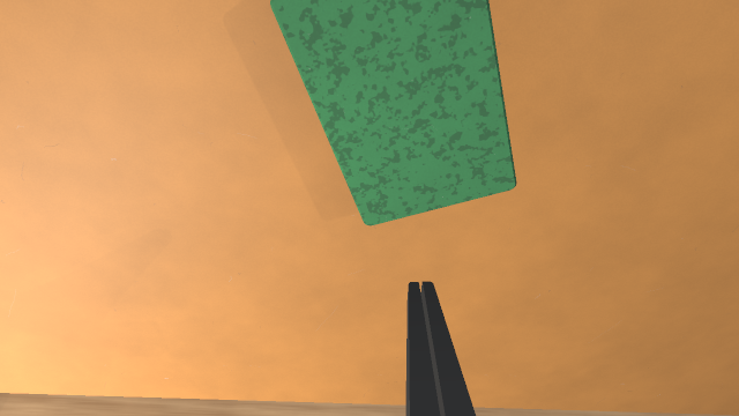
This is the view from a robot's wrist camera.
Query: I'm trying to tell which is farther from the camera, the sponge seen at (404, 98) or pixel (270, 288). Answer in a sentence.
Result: Out of the sponge seen at (404, 98) and pixel (270, 288), the one further from the camera is pixel (270, 288).
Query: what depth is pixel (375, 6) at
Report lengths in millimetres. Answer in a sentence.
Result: The z-distance from the camera to pixel (375, 6) is 174 millimetres.
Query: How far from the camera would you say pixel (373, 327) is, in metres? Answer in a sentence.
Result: From the viewpoint of this photo, pixel (373, 327) is 0.341 metres away.
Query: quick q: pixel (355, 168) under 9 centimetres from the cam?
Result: no
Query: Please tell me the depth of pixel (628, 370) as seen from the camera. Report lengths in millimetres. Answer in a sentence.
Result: Pixel (628, 370) lies at roughly 386 millimetres from the camera.
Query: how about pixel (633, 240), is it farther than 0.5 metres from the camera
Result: no
